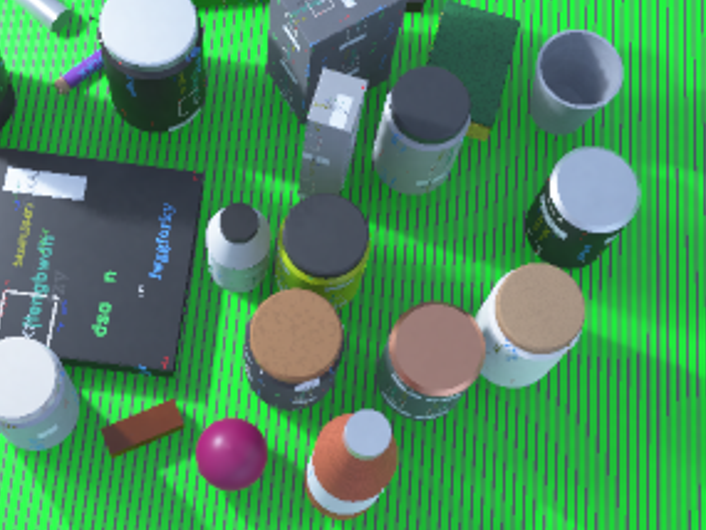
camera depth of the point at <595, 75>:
117 cm
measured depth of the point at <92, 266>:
110 cm
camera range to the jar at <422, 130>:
105 cm
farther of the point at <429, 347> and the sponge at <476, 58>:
The sponge at <476, 58>
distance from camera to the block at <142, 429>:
108 cm
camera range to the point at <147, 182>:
113 cm
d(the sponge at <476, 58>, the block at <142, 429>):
43 cm
